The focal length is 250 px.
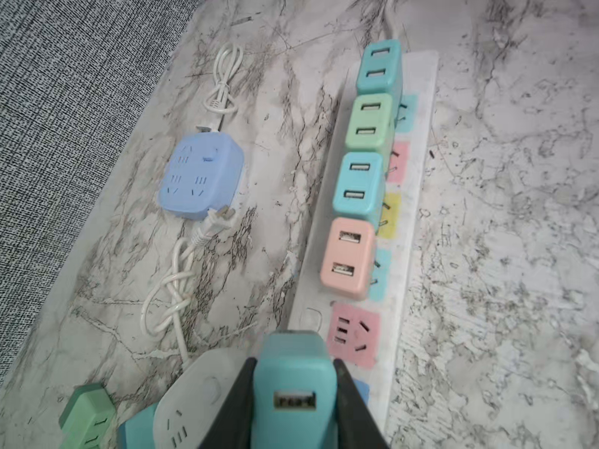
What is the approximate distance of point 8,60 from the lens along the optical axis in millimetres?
318

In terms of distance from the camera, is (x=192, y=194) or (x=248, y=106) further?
(x=248, y=106)

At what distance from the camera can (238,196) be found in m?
0.280

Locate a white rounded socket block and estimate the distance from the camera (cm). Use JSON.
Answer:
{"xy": [194, 384], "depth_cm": 19.6}

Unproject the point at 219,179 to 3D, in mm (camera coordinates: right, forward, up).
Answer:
(-85, 263, 44)

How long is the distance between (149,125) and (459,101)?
0.411 metres

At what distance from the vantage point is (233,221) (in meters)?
0.271

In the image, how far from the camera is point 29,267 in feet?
1.239

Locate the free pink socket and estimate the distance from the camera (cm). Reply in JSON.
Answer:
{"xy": [353, 335], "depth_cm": 16.8}

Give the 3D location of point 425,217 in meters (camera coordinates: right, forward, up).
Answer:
(0.100, 0.204, 0.005)

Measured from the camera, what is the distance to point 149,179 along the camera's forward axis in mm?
349

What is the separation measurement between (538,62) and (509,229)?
13.5 centimetres

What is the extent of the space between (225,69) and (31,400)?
481 millimetres

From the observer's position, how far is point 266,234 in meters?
0.251

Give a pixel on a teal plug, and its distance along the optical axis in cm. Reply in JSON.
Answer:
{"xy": [292, 379], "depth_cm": 7.3}

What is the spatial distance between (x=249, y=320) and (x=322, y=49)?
296 mm

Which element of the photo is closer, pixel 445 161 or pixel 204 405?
pixel 204 405

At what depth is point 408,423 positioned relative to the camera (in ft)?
0.548

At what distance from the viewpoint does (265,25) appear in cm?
35.7
